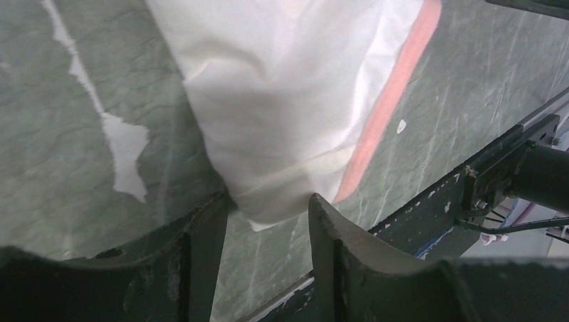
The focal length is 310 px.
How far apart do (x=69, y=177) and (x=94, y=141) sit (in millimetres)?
16

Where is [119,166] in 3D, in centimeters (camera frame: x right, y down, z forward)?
(-6.6, 0.2, 12.0)

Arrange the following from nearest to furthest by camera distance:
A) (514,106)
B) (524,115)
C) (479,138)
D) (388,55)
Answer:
(388,55) < (479,138) < (514,106) < (524,115)

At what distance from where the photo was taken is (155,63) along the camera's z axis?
11.6cm

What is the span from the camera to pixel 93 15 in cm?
10.0

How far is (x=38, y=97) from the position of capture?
0.323 feet

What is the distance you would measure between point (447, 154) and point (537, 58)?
16.0 cm

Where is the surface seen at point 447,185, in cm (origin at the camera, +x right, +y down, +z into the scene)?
(15.2, 2.3, 28.8)

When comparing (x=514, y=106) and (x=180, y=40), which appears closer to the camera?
(x=180, y=40)

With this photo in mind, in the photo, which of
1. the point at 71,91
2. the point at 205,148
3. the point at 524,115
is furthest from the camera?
the point at 524,115

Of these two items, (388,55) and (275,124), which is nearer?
(275,124)

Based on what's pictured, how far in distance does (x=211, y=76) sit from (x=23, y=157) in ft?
0.23

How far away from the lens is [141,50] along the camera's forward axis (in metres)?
0.11

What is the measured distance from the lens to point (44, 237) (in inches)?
4.42

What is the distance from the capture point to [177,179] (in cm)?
13.6

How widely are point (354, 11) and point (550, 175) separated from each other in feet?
1.00

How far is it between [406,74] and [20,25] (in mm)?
190

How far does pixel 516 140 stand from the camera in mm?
348

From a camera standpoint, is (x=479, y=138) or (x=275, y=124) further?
(x=479, y=138)

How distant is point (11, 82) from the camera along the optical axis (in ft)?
0.31

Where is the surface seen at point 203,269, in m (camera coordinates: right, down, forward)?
(-0.028, 0.037, 0.105)

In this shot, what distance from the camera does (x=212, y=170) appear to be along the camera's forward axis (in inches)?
5.69

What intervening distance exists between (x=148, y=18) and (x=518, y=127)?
39.2cm
